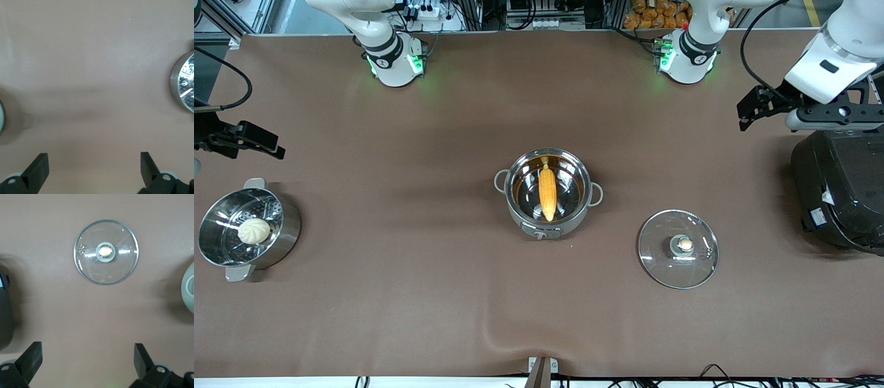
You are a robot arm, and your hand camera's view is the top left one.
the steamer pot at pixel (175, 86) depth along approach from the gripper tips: 37 centimeters
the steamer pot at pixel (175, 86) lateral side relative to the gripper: Right
